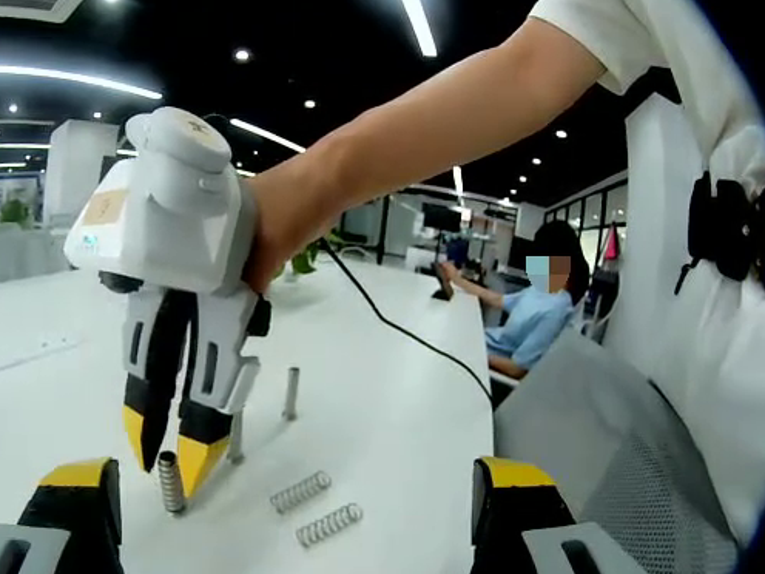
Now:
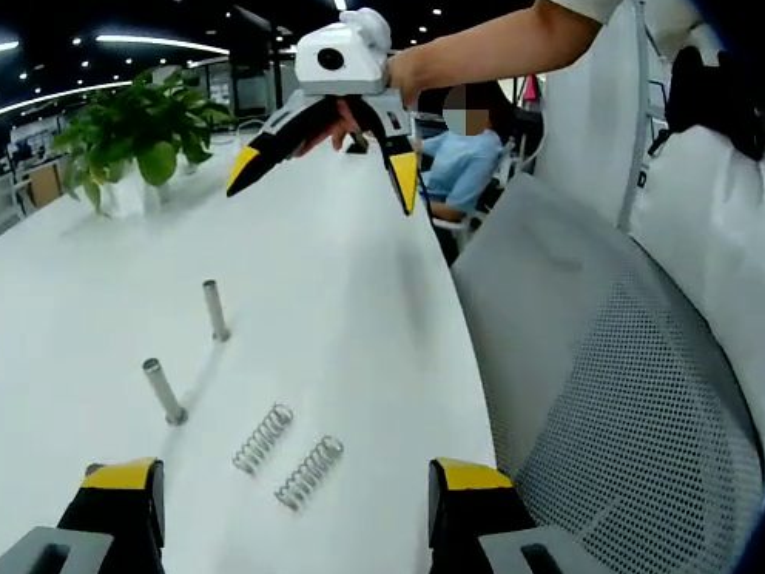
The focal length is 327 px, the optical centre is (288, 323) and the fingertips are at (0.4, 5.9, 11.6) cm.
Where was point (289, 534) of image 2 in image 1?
[300, 566]
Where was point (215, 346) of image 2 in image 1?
[282, 421]
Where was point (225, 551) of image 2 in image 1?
[243, 568]
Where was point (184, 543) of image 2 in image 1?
[206, 556]
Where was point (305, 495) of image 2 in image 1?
[319, 540]
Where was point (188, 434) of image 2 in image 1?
[241, 473]
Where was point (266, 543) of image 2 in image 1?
[280, 568]
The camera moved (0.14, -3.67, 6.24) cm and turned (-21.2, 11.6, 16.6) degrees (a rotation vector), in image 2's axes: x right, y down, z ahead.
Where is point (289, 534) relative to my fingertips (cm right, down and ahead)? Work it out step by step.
Same point in image 1: (300, 566)
Lens distortion: too large to triangulate
Estimated depth ≈ 16.1 cm
Right of the camera ≈ 0.0 cm
Down from the camera ≈ 12.3 cm
Offset = (right, down, depth) − fingertips = (0.0, 12.3, 16.1) − (0.4, 5.9, 11.6) = (-0.4, 6.4, 4.5) cm
Between the fingers? no
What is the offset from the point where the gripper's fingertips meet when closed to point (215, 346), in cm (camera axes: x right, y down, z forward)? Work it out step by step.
Same point in image 1: (282, 421)
Lens distortion: too large to triangulate
Estimated depth ≈ 29.0 cm
Right of the camera ≈ -6.7 cm
Down from the camera ≈ 2.1 cm
Offset = (right, down, depth) − fingertips = (-6.7, 2.1, 29.0) − (0.4, 5.9, 11.6) = (-7.1, -3.8, 17.4) cm
Between the fingers? no
